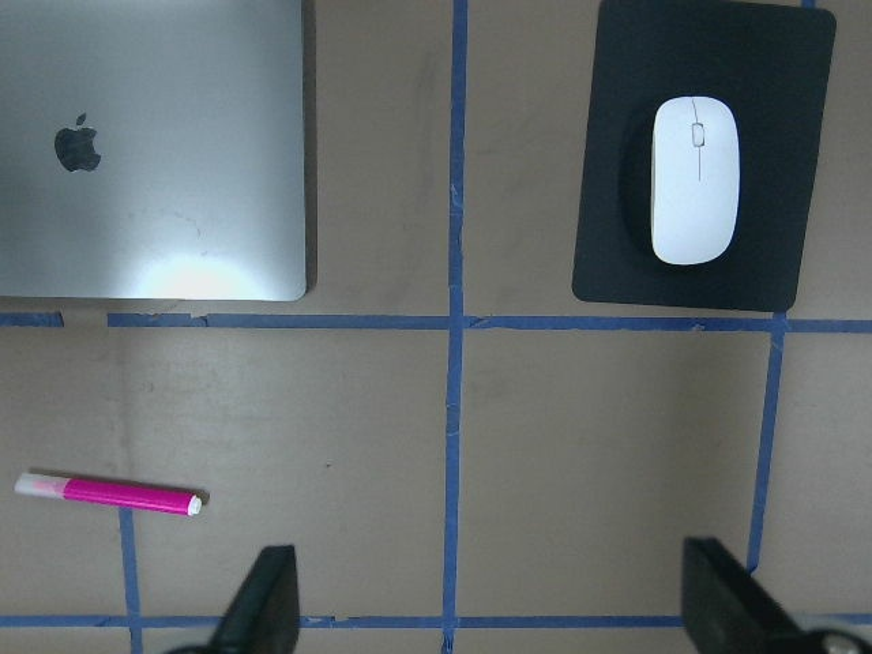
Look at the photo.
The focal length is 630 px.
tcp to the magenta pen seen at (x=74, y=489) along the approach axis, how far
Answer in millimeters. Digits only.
297
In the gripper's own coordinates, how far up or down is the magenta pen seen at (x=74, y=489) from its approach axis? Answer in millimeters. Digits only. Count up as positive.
-89
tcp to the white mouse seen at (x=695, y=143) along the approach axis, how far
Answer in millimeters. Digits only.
271
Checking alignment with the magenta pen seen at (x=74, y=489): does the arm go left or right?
left
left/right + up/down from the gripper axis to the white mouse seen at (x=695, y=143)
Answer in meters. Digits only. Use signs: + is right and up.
0.16, 0.16
